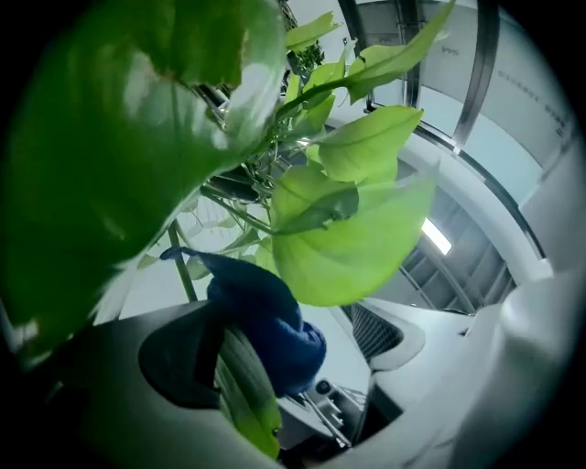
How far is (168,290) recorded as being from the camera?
0.27m

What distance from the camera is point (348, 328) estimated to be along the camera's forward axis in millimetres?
1156

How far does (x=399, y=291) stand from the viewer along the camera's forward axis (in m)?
1.38

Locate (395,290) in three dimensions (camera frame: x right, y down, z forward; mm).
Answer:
(1280, 712, 1403)

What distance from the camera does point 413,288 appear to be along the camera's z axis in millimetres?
1311

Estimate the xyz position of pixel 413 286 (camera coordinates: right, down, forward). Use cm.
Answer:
(150.5, 65.5, 131.9)

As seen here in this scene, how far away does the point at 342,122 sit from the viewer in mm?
2643

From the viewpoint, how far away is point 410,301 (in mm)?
1275

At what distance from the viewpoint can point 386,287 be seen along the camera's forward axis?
4.795 ft

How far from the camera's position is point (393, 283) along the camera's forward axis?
1441 mm

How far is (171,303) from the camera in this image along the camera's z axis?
10.05 inches
